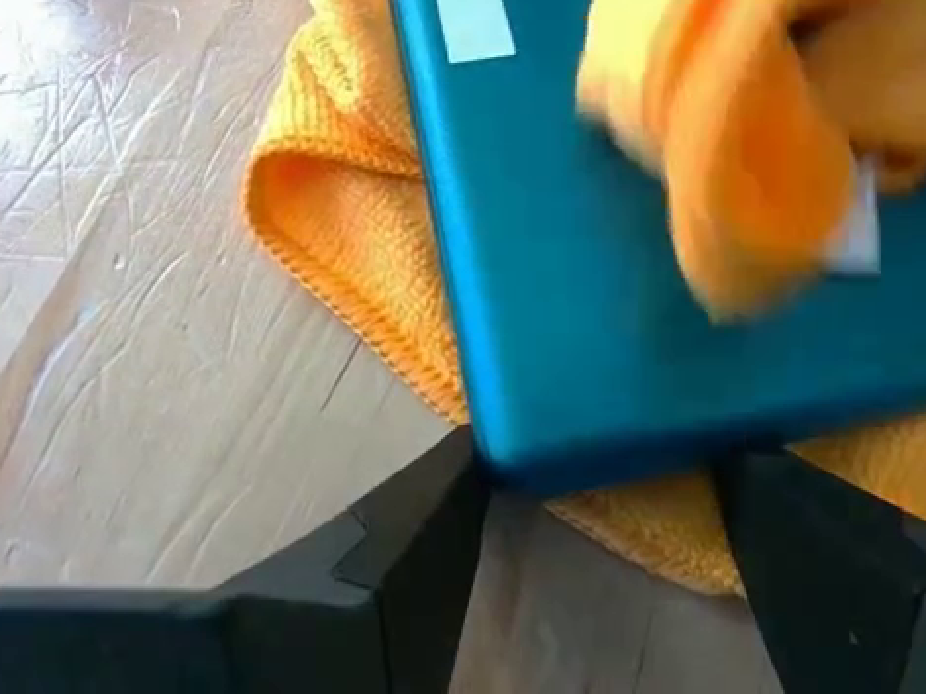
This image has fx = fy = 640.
Straight-line range from the fingertips to the white label near (463, 18): 0.080 meters.
